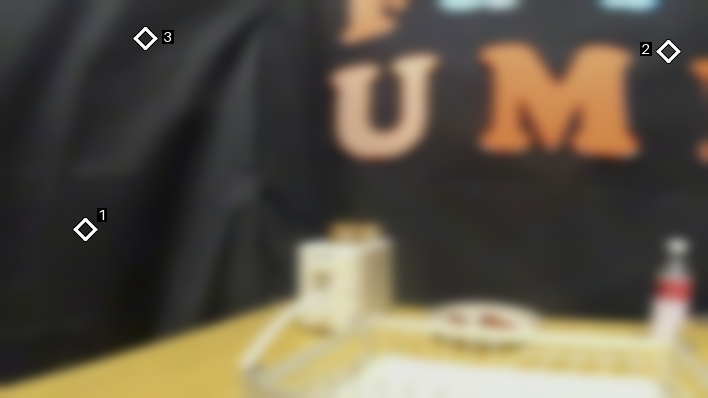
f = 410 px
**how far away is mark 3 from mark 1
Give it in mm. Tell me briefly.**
approx 582 mm

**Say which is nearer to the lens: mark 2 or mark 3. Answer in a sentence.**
That's mark 2.

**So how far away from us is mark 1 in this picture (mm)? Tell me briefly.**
Roughly 806 mm from the viewpoint.

